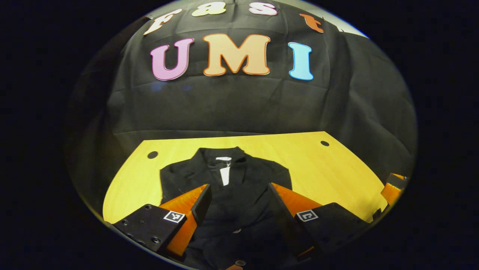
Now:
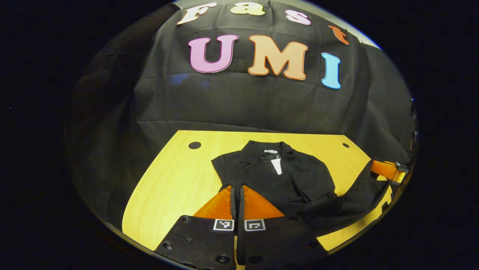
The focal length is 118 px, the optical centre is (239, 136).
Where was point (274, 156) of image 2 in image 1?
[224, 165]
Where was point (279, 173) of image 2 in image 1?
[225, 184]
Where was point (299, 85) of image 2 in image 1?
[263, 81]
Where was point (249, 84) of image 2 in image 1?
[208, 86]
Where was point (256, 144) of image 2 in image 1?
[207, 151]
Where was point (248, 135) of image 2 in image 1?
[206, 141]
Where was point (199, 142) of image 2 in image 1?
[157, 151]
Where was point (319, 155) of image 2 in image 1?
[285, 160]
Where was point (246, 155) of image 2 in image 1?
[193, 163]
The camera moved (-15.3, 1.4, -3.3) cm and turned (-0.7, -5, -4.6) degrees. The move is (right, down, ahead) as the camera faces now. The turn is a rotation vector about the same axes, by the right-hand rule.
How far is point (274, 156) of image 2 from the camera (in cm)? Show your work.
In image 1: (224, 165)
Lens distortion: too large to triangulate
Depth ≈ 41.5 cm
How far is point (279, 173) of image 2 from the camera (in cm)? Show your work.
In image 1: (225, 184)
Lens distortion: too large to triangulate
Depth ≈ 34.1 cm
